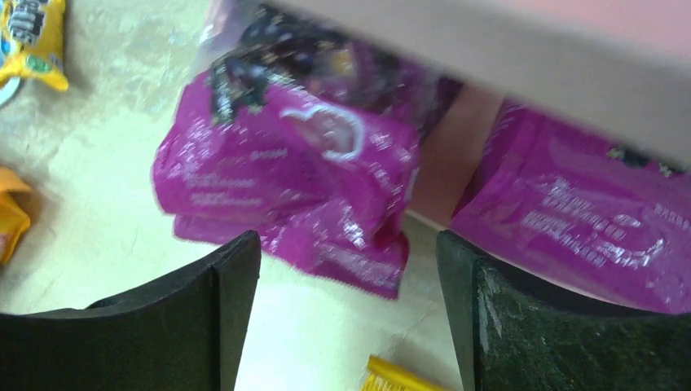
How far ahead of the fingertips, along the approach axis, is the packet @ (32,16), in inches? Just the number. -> 8.5
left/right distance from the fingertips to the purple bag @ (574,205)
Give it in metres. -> right: 0.080
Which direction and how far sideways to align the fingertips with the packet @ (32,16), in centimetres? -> left: 26.1
